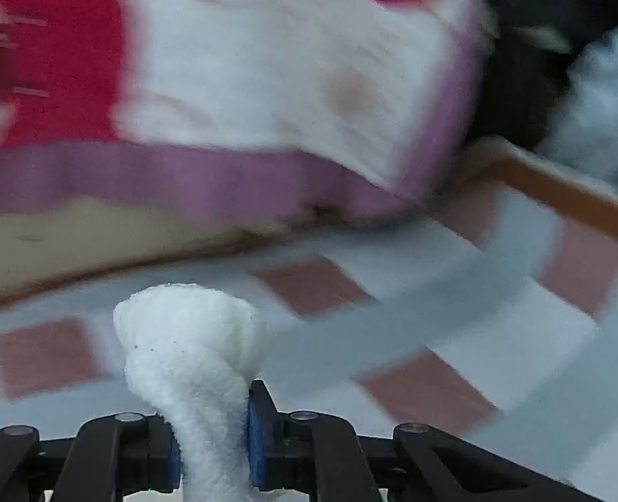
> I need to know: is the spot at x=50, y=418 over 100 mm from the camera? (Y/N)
Y
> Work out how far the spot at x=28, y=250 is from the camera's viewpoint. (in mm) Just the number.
329
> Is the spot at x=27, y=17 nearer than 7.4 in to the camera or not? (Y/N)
N
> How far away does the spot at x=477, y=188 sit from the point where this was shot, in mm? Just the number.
438
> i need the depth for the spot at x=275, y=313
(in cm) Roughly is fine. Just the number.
35
